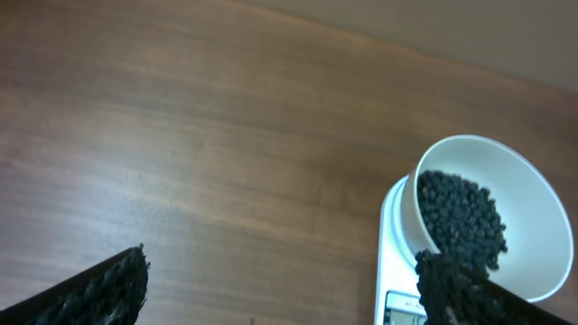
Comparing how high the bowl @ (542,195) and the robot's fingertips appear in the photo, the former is higher.
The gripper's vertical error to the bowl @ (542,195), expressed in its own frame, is 97 millimeters down.
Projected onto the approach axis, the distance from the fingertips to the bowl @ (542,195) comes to 196 millimeters.
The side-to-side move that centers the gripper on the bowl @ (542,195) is 272 millimeters to the right.
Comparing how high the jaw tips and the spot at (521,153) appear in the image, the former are lower.
